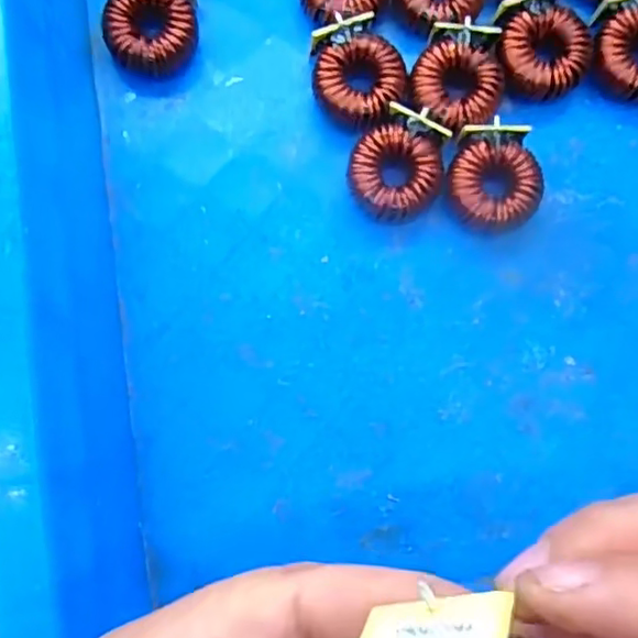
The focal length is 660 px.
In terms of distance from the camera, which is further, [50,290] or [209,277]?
[209,277]

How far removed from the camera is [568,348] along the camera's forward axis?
265 millimetres

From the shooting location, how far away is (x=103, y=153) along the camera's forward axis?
0.266 meters

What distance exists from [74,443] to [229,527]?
8.4cm

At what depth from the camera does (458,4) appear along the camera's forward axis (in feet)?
0.883

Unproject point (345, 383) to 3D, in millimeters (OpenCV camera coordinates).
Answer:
(10, 25, 260)

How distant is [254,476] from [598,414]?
0.137 m

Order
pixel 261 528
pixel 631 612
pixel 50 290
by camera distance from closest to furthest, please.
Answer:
pixel 631 612 < pixel 50 290 < pixel 261 528

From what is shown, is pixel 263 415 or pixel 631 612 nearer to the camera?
pixel 631 612

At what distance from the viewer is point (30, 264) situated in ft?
0.575

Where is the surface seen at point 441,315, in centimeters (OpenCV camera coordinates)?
(4.9, -0.1, 26.6)

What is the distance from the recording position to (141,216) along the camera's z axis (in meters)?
0.265

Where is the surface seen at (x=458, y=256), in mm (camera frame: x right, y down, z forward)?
(56, -25, 269)

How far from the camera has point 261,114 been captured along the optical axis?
0.275 metres

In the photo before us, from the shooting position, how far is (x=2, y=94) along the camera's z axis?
177mm

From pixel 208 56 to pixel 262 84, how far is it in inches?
0.99

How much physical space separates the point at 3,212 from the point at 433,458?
174 millimetres

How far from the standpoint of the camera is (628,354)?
10.45 inches

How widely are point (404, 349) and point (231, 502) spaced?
9.0 cm

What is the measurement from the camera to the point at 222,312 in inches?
10.33

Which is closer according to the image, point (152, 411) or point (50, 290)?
point (50, 290)

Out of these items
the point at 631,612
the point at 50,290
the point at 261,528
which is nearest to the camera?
the point at 631,612

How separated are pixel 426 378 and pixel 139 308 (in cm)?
11.6
